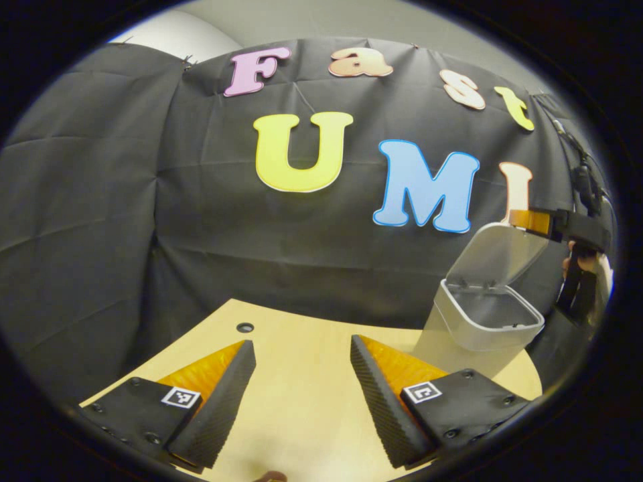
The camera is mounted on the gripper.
What is the true 3D distance from the surface at [337, 404] to the surface at [211, 294]?
A) 689 mm
B) 1298 mm
Answer: A
What is the direct line distance between the surface at [349, 309] and the surface at [284, 302]?
A) 241 mm
B) 154 mm
C) 377 mm
Answer: A
Distance of the surface at [211, 294] from the lens?
A) 787 mm
B) 425 mm
C) 2697 mm
D) 1457 mm
Answer: A
Not the pixel distance, the real one: how far is the surface at [359, 158] from the surface at [441, 361]?
A) 1308 mm
B) 670 mm
C) 343 mm
D) 2553 mm
Answer: B
